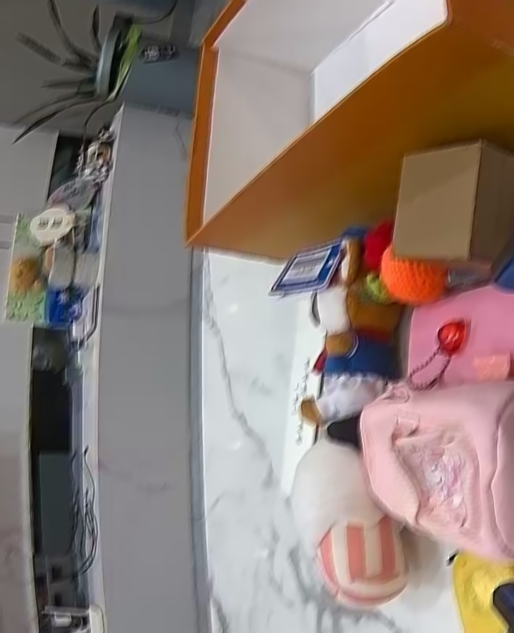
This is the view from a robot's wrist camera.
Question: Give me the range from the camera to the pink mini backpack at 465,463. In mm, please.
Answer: 269

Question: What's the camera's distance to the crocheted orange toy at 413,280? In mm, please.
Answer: 339

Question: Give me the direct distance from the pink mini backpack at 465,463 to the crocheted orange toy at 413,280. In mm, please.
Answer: 115

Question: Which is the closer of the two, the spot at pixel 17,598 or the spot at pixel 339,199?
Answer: spot at pixel 339,199

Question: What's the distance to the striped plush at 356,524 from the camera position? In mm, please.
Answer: 341

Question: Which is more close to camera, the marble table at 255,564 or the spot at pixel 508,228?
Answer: spot at pixel 508,228

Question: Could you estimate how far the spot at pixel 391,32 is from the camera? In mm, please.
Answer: 467

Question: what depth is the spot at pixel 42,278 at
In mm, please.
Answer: 1999

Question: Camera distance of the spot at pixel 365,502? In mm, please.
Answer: 347

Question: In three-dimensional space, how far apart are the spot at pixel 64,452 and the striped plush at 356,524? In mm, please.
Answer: 1855

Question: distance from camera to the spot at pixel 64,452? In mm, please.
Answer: 2011

